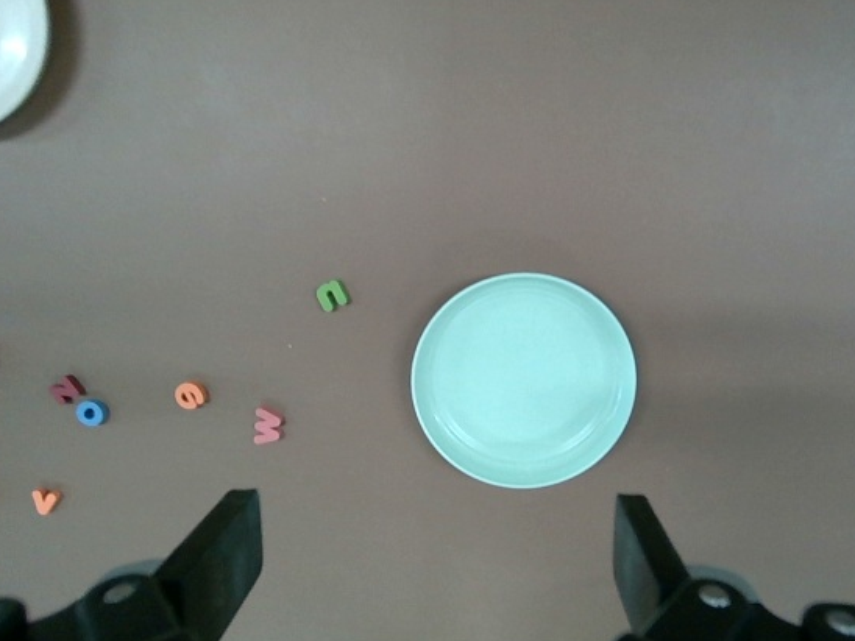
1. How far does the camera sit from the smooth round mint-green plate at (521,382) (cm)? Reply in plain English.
In this image, the depth of the smooth round mint-green plate at (521,382) is roughly 55.3 cm.
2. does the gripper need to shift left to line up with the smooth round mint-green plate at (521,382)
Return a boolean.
False
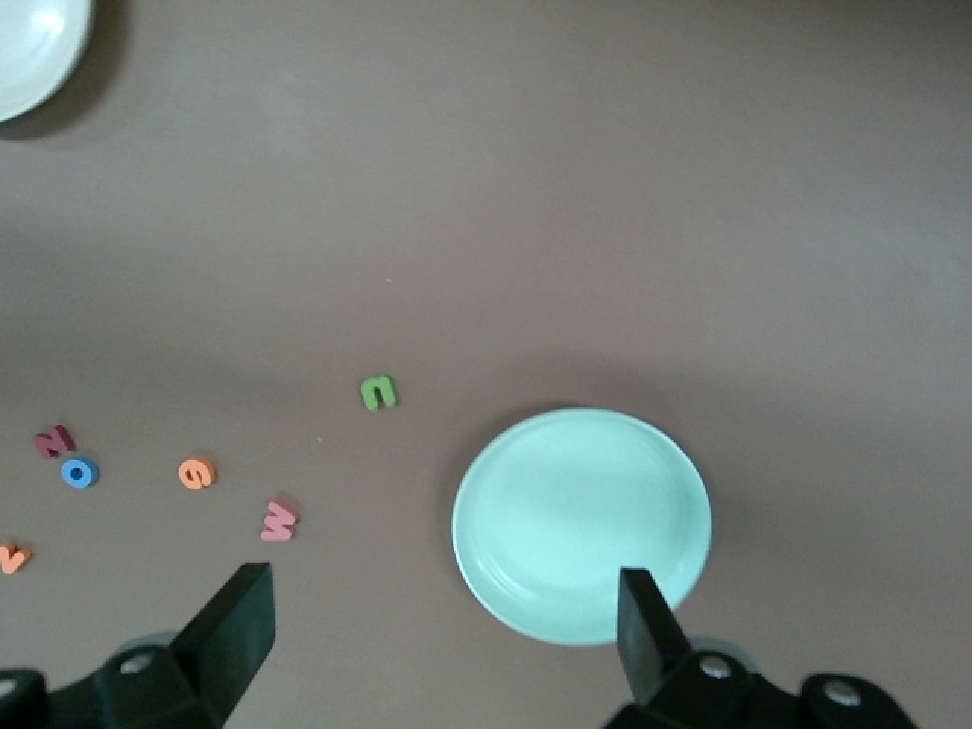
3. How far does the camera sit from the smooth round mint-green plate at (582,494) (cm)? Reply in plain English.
In this image, the depth of the smooth round mint-green plate at (582,494) is roughly 46.5 cm.
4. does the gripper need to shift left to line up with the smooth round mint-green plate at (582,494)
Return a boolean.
False
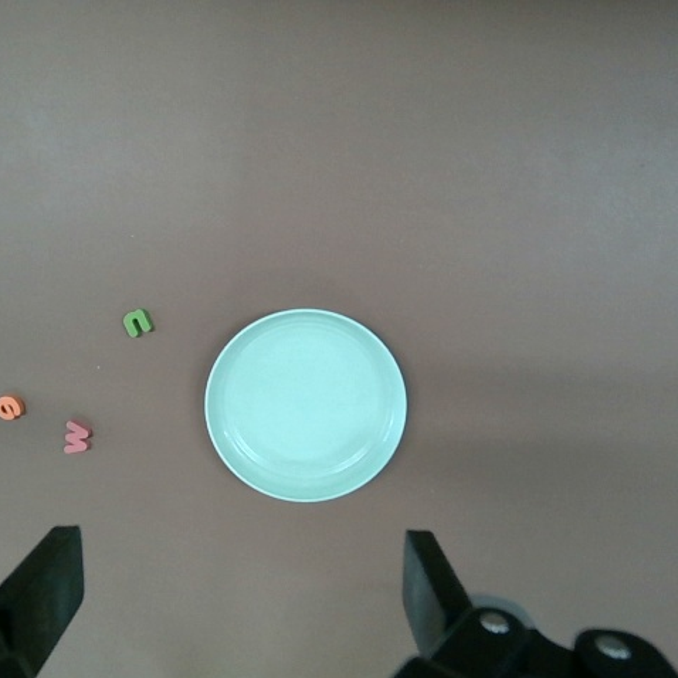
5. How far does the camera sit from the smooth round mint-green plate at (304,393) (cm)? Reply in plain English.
In this image, the depth of the smooth round mint-green plate at (304,393) is roughly 55.8 cm.
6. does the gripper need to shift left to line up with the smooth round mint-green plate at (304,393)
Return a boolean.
False
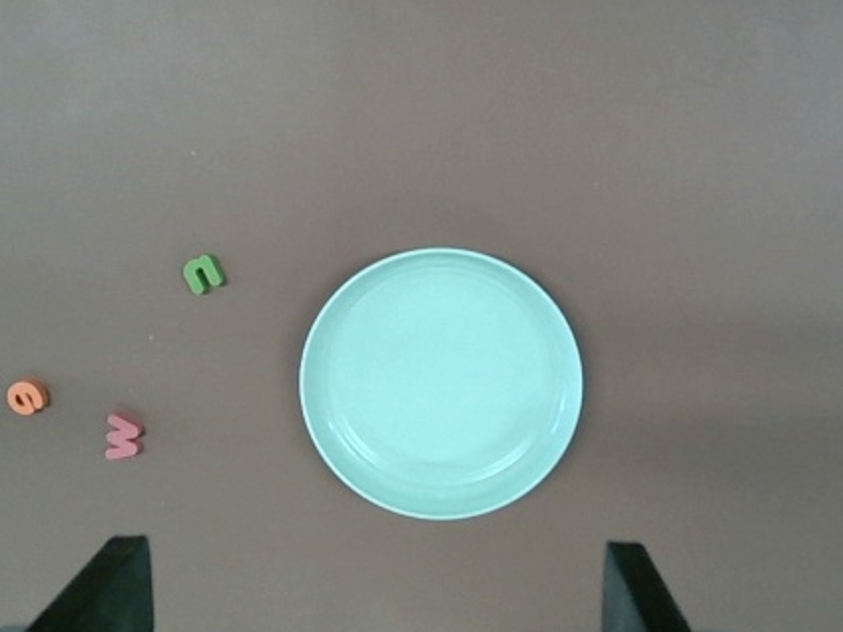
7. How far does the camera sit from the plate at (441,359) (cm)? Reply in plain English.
In this image, the depth of the plate at (441,359) is roughly 55.8 cm.
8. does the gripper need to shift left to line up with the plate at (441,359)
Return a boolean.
False
